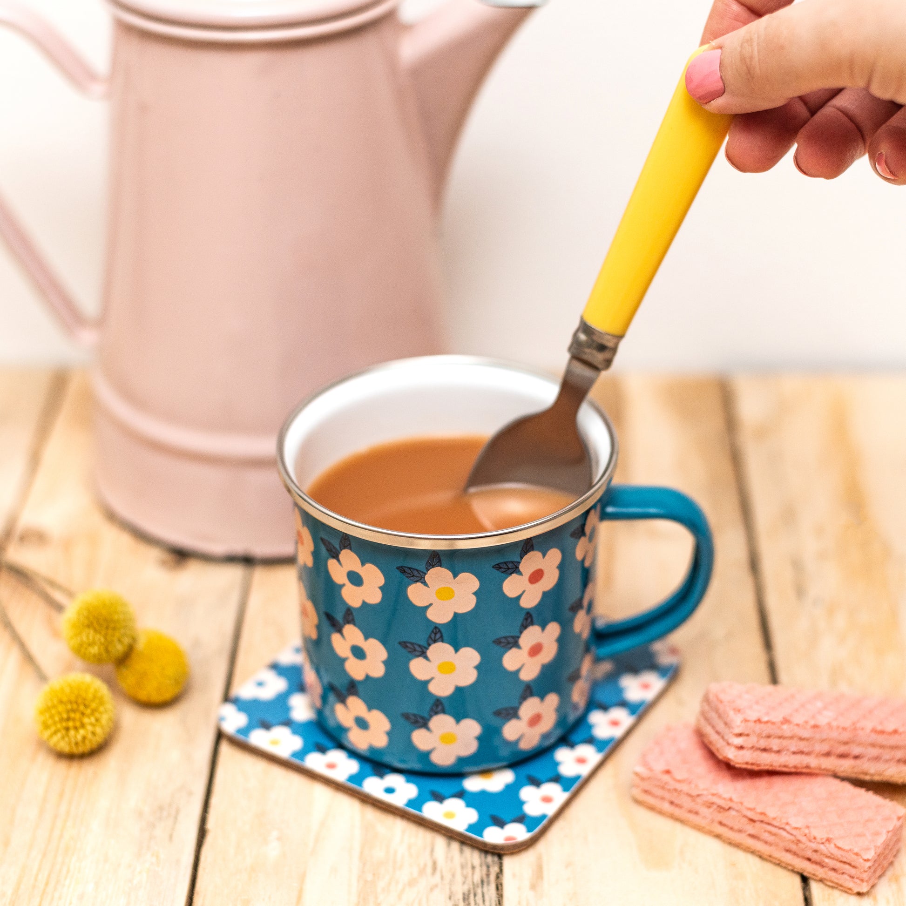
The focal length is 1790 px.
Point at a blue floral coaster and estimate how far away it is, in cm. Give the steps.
Position in the image: (451, 794)
Edge pixels: (223, 732), (611, 750)
Size in the image = √((611 − 223)² + (750 − 732)²) = 388 px
Physical size ≈ 10.3 cm
Distance = focal length × physical size ÷ size in the image = 1790 × 10.3 ÷ 388 = 47.5 cm
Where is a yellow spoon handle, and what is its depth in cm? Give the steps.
Position in the image: (656, 207)
Edge pixels: (602, 330), (702, 47)
Size in the image = √((702 − 602)² + (330 − 47)²) = 300 px
Physical size ≈ 7.2 cm
Distance = focal length × physical size ÷ size in the image = 1790 × 7.2 ÷ 300 = 43.0 cm
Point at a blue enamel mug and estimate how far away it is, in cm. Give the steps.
Position in the image: (459, 595)
Edge pixels: (409, 360), (499, 766)
Size in the image = √((499 − 409)² + (766 − 360)²) = 416 px
Physical size ≈ 10.6 cm
Distance = focal length × physical size ÷ size in the image = 1790 × 10.6 ÷ 416 = 45.6 cm
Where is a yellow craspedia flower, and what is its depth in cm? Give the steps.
Position in the image: (74, 714)
Edge pixels: (57, 751), (91, 676)
Size in the image = √((91 − 57)² + (751 − 676)²) = 82 px
Physical size ≈ 2.2 cm
Distance = focal length × physical size ÷ size in the image = 1790 × 2.2 ÷ 82 = 48.0 cm
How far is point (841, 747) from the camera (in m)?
0.45
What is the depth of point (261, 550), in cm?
55.7
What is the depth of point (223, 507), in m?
0.55
